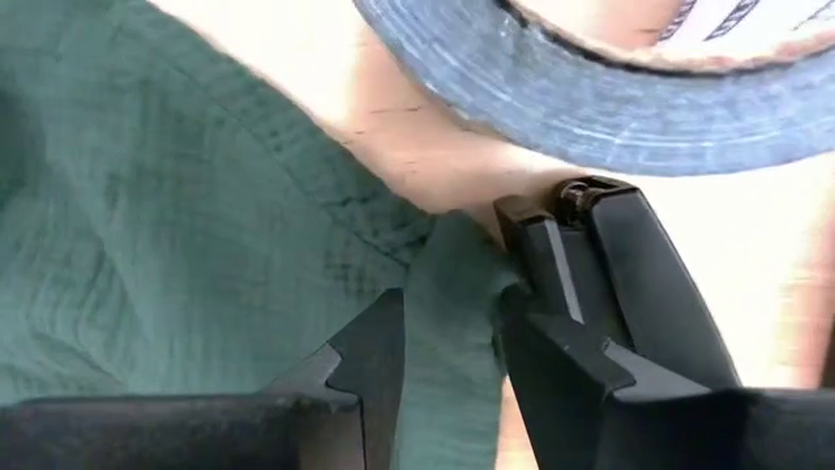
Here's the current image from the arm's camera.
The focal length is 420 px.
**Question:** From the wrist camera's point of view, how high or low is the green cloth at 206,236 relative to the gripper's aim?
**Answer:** up 9 mm

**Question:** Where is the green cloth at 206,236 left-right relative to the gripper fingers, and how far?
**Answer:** left 77 mm

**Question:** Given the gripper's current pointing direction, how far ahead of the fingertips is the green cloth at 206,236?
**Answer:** approximately 28 mm

